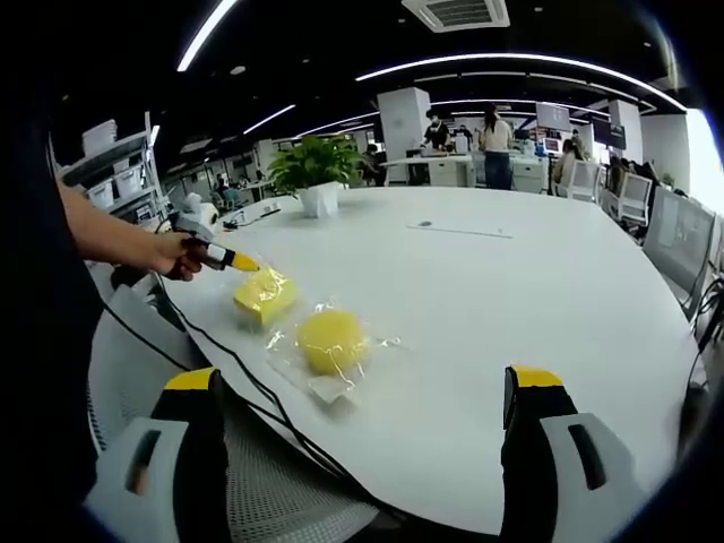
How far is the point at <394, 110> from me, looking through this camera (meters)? 4.893 meters
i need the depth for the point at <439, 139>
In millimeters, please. 3745 millimeters
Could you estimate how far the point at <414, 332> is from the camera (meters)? 0.301 meters
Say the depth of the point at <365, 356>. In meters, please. 0.278 meters
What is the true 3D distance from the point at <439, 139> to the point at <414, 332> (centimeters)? 440.6 centimeters
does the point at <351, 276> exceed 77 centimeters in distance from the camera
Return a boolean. false
